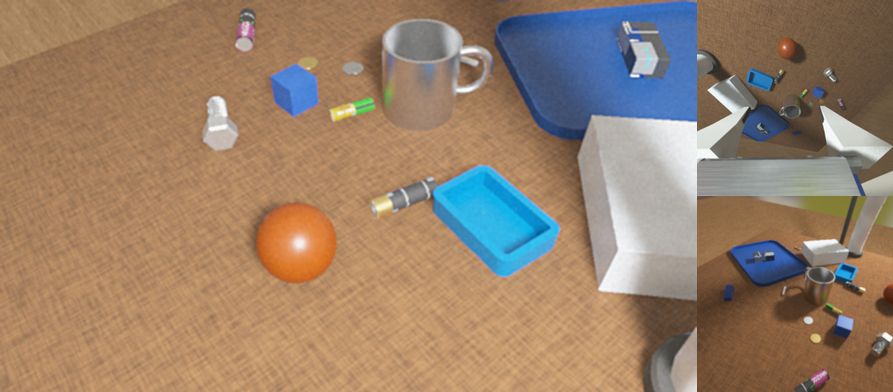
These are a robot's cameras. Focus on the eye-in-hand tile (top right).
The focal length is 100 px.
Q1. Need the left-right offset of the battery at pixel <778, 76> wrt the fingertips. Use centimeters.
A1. left 5.3 centimeters

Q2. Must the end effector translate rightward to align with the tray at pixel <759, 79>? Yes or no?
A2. no

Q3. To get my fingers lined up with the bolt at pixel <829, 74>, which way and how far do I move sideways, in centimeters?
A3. right 15.2 centimeters

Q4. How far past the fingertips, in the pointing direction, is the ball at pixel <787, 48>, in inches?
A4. about 10.5 inches

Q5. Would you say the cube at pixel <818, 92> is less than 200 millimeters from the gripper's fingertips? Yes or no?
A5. no

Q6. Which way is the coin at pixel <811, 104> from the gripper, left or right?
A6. right

